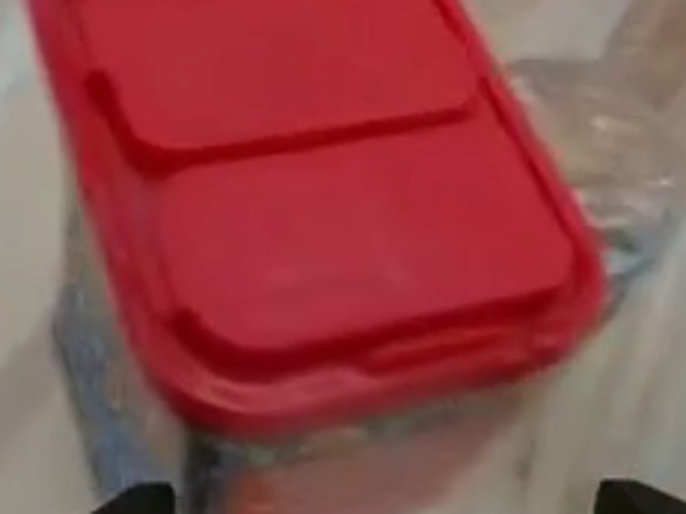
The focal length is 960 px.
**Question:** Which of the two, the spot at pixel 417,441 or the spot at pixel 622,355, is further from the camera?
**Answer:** the spot at pixel 622,355

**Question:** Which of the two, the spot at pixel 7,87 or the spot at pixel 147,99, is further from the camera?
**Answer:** the spot at pixel 7,87

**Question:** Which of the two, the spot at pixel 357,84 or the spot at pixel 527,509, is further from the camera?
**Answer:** the spot at pixel 527,509

